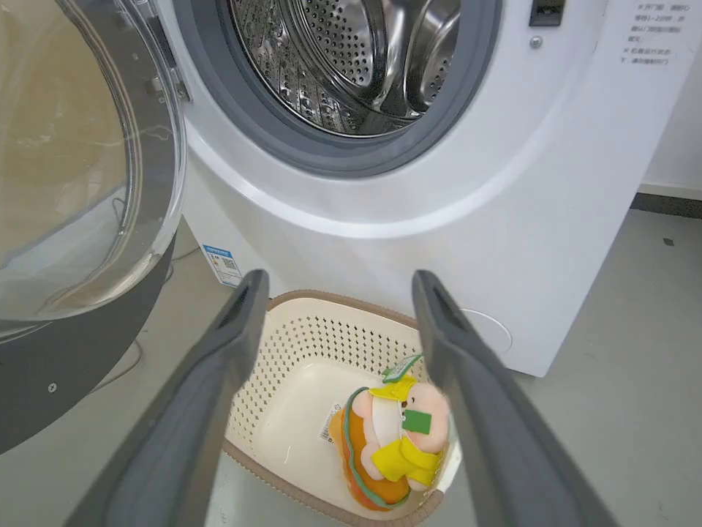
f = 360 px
Prompt: Under 100cm from the camera, the point at column 274, row 247?
Response: Yes.

Prompt: Is the point at column 238, row 83 farther from the camera than the point at column 307, row 310?
Response: No.

Prompt: Does the point at column 416, row 76 lie beyond 130cm of the camera?
Response: No.

Prompt: I'd like the distance from the camera to the point at column 374, row 408. I need it in centimetres.
Response: About 43.8cm.

Prompt: For this image, determine the depth of the point at column 197, row 58. I need it in centimetres.
Response: About 41.3cm.

Prompt: How far from the camera would you say the point at column 480, row 146 is in centimetres?
Response: About 35.2cm.

